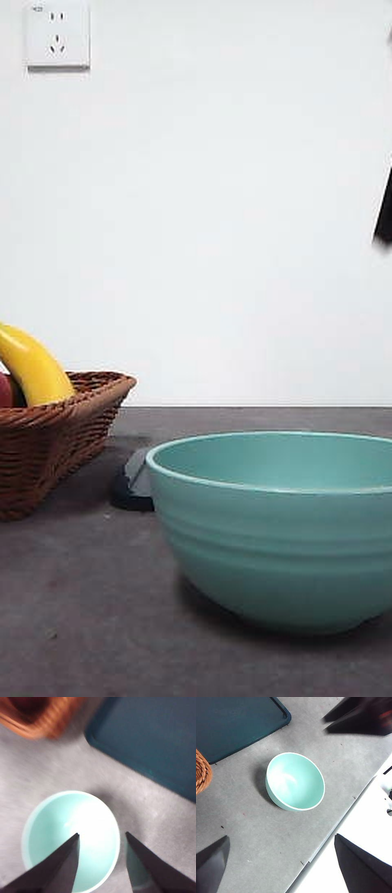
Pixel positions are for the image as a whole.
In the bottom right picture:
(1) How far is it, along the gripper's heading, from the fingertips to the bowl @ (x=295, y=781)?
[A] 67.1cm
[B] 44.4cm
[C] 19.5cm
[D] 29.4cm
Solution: [D] 29.4cm
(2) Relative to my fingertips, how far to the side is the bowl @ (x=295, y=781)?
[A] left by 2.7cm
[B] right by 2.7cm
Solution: [B] right by 2.7cm
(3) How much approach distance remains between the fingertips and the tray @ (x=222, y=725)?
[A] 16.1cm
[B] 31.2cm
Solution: [B] 31.2cm
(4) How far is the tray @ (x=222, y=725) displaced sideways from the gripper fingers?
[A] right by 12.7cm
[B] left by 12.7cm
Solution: [B] left by 12.7cm
